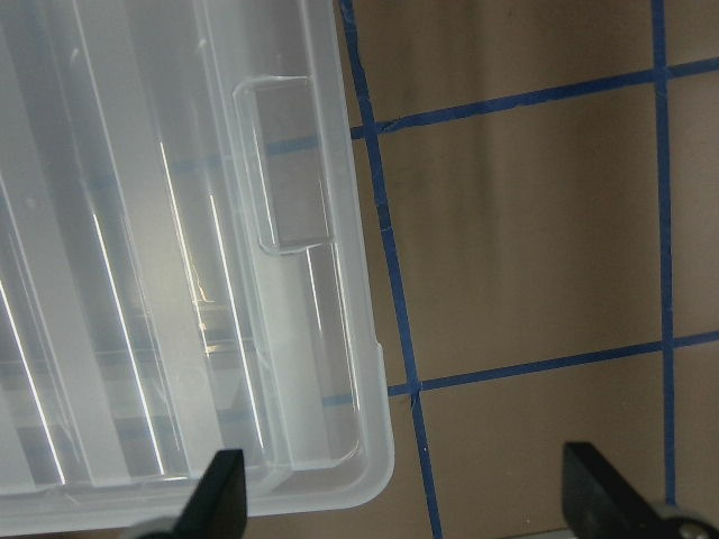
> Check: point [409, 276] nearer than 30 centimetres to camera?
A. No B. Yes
A
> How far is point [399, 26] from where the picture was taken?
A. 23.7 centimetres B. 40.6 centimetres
B
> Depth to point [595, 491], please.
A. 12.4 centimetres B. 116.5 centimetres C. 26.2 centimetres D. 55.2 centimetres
A
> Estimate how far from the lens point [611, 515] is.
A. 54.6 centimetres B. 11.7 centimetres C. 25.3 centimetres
B
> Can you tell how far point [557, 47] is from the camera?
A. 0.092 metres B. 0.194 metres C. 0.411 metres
C
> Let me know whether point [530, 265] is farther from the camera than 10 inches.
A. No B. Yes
B
